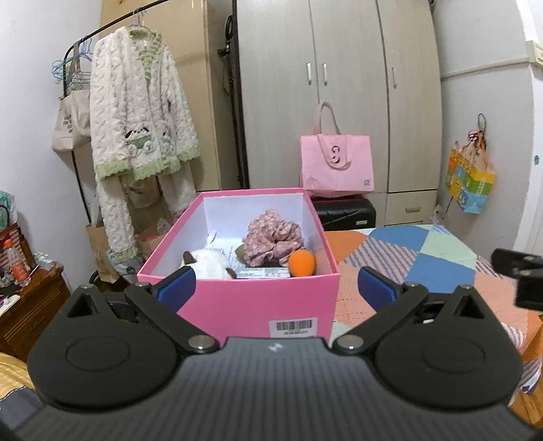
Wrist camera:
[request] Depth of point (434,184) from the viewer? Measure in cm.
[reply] 118.8 cm
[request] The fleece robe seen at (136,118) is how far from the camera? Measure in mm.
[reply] 786 mm
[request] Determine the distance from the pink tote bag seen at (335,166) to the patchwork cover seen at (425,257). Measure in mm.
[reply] 682 mm
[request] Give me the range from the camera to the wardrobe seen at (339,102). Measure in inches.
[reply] 41.2 in
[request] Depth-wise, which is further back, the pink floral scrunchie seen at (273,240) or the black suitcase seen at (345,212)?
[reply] the black suitcase
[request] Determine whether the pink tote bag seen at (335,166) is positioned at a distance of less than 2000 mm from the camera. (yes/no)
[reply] yes
